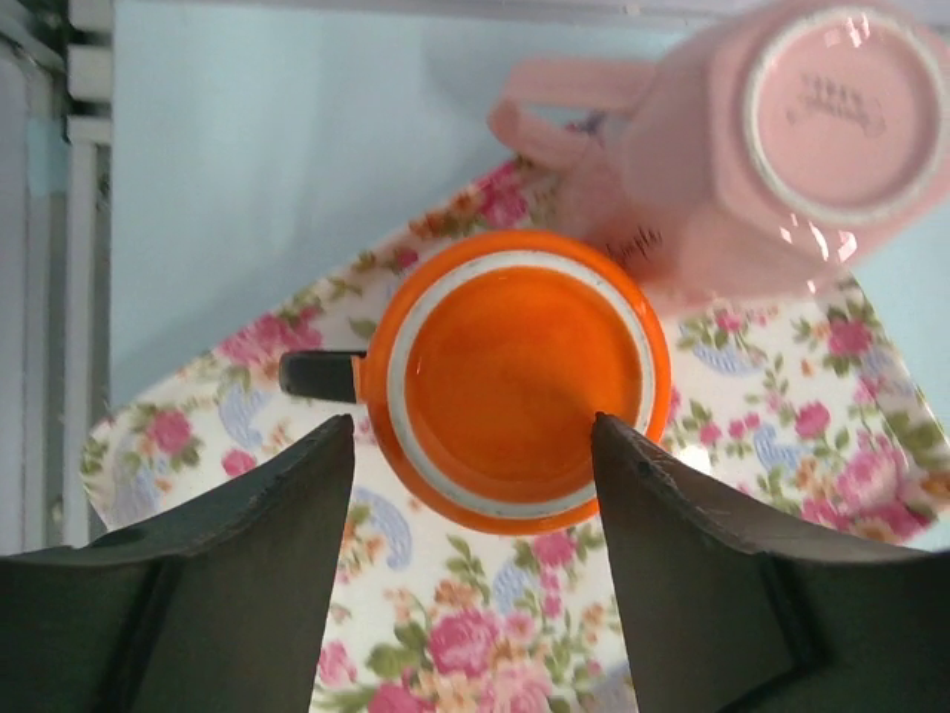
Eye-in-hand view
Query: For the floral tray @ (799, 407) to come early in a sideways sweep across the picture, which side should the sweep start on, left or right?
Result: right
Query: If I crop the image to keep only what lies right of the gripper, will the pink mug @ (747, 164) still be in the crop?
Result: yes
